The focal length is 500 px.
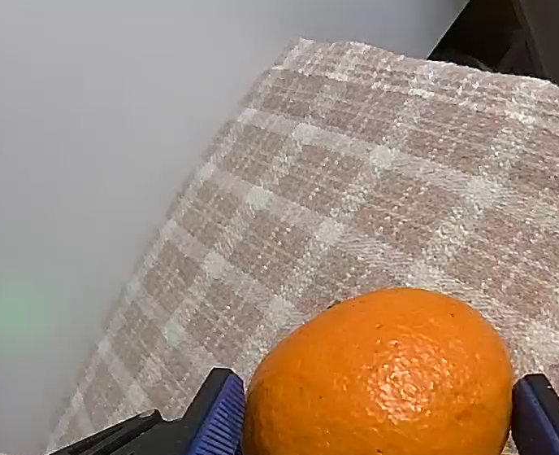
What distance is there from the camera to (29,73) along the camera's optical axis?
0.757ft

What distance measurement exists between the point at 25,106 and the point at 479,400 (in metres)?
0.247

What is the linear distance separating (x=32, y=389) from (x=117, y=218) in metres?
0.126

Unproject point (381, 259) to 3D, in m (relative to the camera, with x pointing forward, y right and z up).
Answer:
(0.182, 0.038, -0.012)

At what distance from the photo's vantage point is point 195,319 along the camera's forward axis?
0.758 feet

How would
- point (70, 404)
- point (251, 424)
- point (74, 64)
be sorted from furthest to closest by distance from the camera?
point (70, 404), point (74, 64), point (251, 424)

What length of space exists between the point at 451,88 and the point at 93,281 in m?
0.228

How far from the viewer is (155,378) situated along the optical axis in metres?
0.231

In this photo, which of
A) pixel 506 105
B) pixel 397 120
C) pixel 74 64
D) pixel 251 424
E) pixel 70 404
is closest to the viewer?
pixel 251 424

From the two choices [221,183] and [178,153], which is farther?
[178,153]

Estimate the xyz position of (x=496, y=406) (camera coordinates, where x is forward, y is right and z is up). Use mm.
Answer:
(97, 46, -39)

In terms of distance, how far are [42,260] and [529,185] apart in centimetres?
25.3

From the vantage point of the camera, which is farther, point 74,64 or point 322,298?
point 74,64

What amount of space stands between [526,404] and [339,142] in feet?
0.501

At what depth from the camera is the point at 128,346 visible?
254mm

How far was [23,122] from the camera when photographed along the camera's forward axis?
23.8 centimetres

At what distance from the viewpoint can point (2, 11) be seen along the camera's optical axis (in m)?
0.209

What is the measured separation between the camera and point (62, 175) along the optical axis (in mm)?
261

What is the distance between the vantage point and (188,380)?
0.217m

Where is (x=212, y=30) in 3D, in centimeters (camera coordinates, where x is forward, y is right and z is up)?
(28.3, -4.3, 11.7)

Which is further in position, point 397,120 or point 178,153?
point 178,153

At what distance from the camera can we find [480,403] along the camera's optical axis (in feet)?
0.312

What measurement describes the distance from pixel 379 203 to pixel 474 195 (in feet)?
0.128
